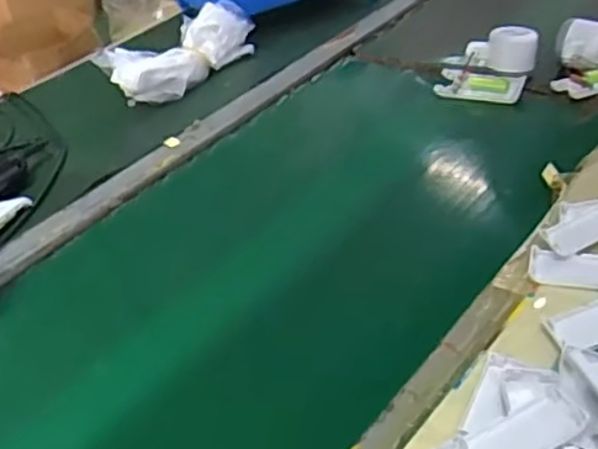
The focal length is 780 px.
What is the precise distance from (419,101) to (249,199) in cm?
27.2

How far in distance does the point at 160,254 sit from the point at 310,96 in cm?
33.5

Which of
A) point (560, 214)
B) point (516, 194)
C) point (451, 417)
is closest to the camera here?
point (451, 417)

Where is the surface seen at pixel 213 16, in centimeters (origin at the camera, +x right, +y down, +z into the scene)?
(-11.5, -28.1, 105.7)

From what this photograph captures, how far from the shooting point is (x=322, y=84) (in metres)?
1.02

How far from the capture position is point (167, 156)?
2.985 feet

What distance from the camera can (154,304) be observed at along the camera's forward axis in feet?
2.38

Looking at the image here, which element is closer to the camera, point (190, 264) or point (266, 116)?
point (190, 264)

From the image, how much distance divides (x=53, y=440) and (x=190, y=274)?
0.20 m

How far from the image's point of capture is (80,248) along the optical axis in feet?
2.62

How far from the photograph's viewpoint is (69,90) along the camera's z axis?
1093 mm

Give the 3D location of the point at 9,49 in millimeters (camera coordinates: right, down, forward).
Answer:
(-1003, -604, 2711)

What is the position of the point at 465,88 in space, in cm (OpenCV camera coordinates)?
(20.0, -16.4, 93.3)

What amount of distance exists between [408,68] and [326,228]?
36.3 centimetres

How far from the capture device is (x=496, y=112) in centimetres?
91.0

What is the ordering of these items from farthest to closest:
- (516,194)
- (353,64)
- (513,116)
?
(353,64) > (513,116) > (516,194)

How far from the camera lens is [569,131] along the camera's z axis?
2.779ft

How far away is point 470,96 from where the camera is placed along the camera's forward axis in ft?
3.05

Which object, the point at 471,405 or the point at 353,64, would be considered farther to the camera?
the point at 353,64

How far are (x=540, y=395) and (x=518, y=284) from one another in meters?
0.13

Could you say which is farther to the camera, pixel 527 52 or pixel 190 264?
pixel 527 52

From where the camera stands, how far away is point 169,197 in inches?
33.22

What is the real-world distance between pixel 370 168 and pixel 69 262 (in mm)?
330
